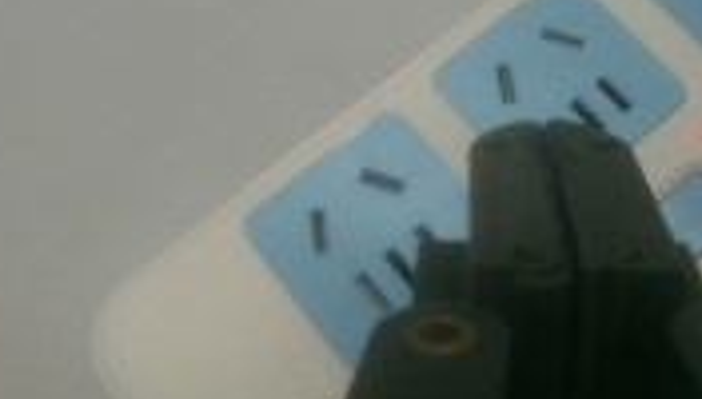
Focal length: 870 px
- How far off is the power strip seen at [528, 65] from whoever took this picture in centimetres?
- It's roughly 15.4cm from the lens.
- So how far away from us is the spot at pixel [580, 53] in this picture in centimetres?
- Depth: 15.3cm.
- Which is further off, the spot at pixel [269, 101] or the spot at pixel [464, 209]?
- The spot at pixel [269, 101] is farther.
